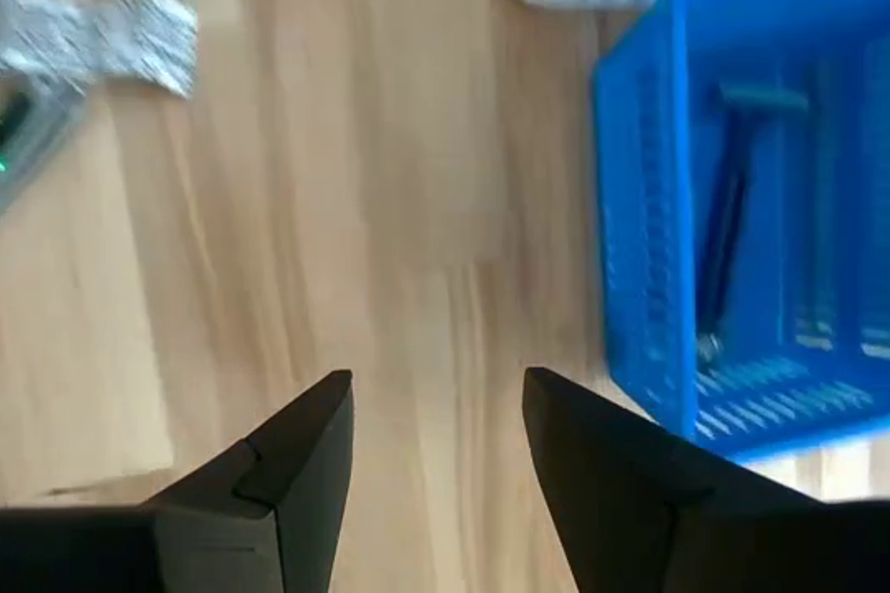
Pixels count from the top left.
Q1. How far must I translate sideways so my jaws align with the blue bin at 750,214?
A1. 14.2 centimeters to the right.

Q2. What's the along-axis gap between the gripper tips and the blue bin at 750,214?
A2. Roughly 12.9 centimeters.

